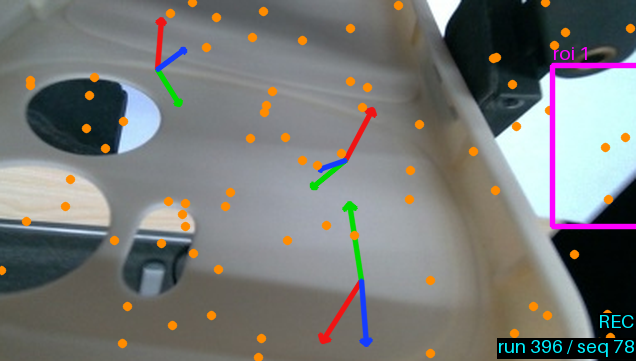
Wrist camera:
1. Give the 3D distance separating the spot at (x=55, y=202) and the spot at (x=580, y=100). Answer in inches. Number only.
21.0
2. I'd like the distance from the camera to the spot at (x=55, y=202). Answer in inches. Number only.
12.3
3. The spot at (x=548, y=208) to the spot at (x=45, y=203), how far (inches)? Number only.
23.3
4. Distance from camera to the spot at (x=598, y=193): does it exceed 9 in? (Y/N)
Y
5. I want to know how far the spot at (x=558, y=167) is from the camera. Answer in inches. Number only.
17.9
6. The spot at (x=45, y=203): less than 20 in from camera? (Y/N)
Y
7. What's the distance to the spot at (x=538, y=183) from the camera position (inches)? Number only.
18.2
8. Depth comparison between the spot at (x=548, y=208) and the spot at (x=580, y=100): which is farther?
spot at (x=548, y=208)
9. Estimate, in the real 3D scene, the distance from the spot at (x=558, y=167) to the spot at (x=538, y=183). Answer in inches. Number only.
1.2
